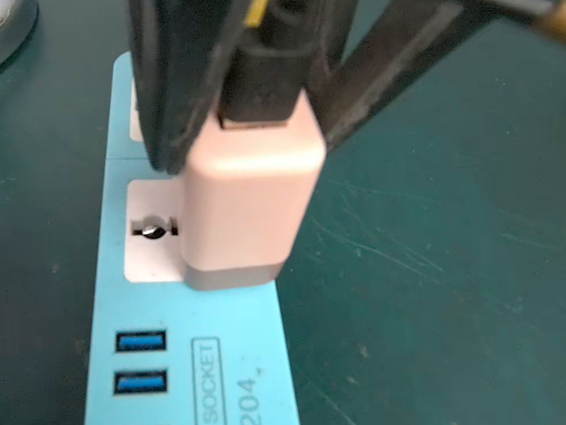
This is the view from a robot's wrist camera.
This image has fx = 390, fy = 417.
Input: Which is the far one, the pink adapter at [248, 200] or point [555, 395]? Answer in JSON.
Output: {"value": "point [555, 395]"}
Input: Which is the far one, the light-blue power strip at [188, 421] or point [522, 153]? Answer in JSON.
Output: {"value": "point [522, 153]"}
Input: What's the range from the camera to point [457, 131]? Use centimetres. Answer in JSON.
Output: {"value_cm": 20.3}
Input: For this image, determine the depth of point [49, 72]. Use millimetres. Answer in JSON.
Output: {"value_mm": 175}
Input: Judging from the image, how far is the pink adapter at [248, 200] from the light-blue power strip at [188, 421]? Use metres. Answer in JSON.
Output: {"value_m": 0.045}
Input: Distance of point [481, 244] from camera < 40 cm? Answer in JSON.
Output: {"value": true}
